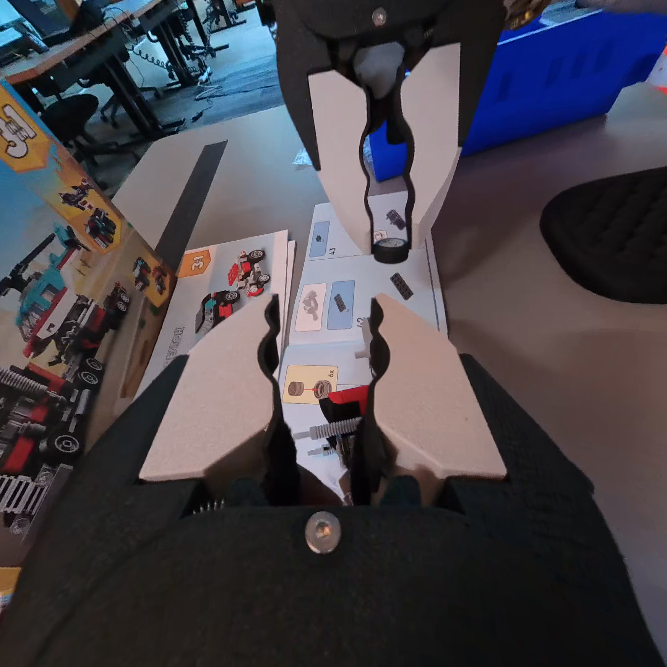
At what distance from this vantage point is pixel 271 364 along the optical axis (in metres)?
0.104

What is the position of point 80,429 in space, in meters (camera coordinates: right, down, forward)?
(-0.171, 0.064, 0.207)

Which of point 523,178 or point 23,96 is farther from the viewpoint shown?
point 23,96

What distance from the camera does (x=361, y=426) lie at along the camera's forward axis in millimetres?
166

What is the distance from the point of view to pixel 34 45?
62.50 inches

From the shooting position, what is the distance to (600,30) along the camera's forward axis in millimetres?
264

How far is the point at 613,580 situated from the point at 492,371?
0.574 ft

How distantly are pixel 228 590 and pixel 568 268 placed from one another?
28.7 cm

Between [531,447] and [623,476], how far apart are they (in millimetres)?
156

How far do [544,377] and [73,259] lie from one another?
1.094ft

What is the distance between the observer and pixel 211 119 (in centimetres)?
254.3

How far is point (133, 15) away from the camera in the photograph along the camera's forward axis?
6.669 ft

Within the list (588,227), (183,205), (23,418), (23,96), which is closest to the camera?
(23,418)

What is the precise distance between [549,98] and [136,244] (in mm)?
434

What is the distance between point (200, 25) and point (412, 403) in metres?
5.199

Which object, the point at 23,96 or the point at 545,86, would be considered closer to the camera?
the point at 545,86

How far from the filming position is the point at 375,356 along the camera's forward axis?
0.353 feet

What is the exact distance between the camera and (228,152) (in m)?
0.502

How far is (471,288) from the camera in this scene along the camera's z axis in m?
0.252

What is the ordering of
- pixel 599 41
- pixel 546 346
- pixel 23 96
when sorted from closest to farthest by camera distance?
1. pixel 546 346
2. pixel 599 41
3. pixel 23 96

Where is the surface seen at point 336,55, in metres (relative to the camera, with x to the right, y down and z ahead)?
(0.001, -0.132, 0.141)

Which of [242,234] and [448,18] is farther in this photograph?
[242,234]

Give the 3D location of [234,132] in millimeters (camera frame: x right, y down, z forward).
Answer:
(-182, -368, 543)
